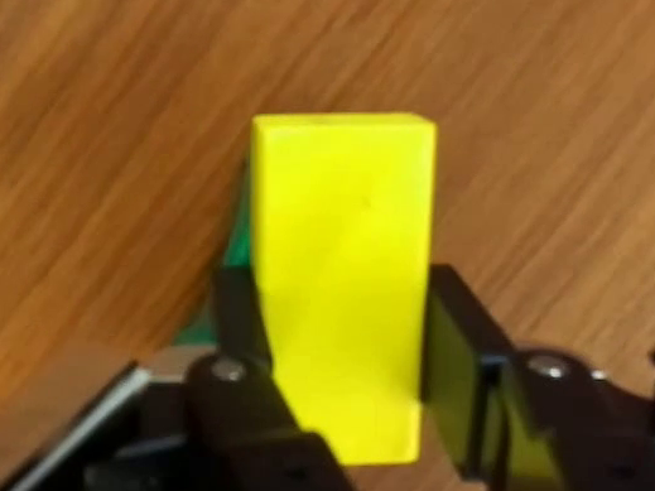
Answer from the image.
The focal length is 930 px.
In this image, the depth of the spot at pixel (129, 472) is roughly 4 inches.
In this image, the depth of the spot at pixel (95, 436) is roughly 4 inches.
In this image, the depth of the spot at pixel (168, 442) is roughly 5 inches.
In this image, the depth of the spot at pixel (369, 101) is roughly 8 inches.
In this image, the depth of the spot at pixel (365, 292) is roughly 6 inches.
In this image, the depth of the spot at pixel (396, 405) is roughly 7 inches.
